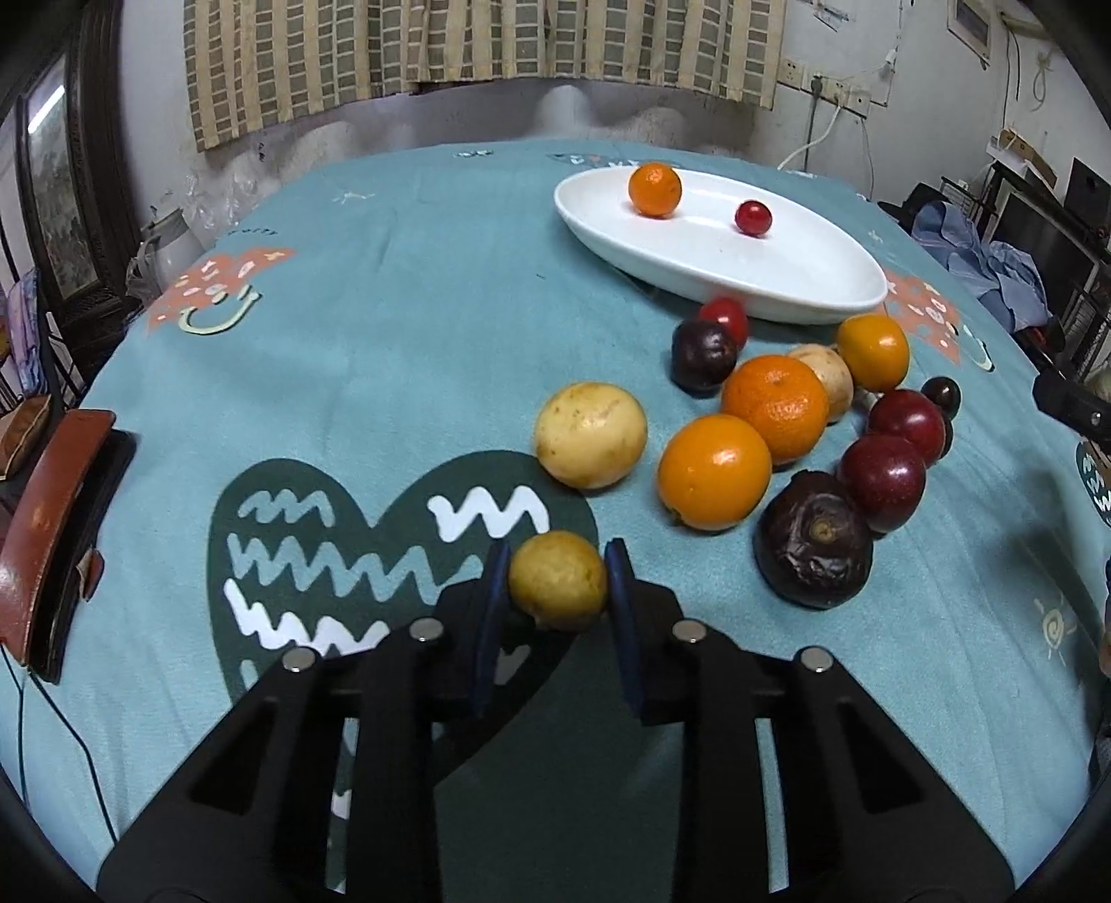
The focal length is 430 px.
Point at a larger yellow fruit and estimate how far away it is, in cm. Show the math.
Position in the image: (590, 434)
Opposite edges: (565, 485), (614, 385)
Size in the image = √((614 − 565)² + (485 − 385)²) = 111 px
True size ≈ 3.7 cm
Distance from the camera = focal length × true size ÷ size in the image = 430 × 3.7 ÷ 111 = 14.3 cm
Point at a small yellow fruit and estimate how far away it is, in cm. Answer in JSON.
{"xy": [558, 580], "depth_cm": 10.8}
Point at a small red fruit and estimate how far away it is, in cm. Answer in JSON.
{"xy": [753, 218], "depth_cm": 28.9}
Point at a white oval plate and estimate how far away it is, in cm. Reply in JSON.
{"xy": [798, 278], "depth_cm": 26.2}
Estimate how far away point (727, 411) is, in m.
0.155
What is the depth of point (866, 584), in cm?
12.3
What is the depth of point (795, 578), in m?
0.114
